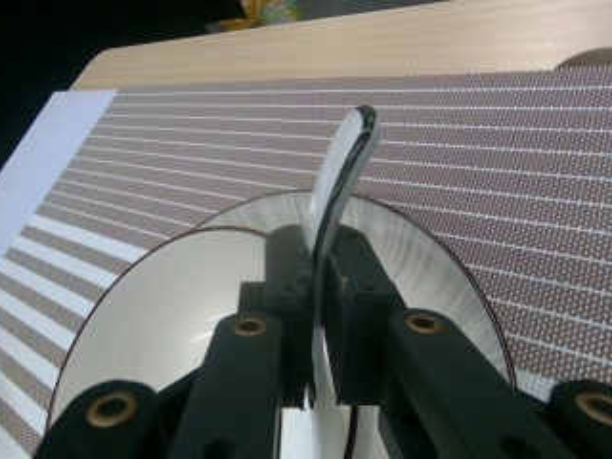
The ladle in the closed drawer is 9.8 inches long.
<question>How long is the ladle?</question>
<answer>9.8 inches</answer>
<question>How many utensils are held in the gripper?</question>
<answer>The gripper is holding one utensil.</answer>
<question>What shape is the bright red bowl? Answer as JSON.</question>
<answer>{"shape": "round", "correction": "the bowl is white with a dark rim, not bright red"}</answer>
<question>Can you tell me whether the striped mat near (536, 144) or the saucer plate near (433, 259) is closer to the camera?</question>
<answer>saucer plate</answer>
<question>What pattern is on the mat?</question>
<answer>Stripes with a woven texture</answer>
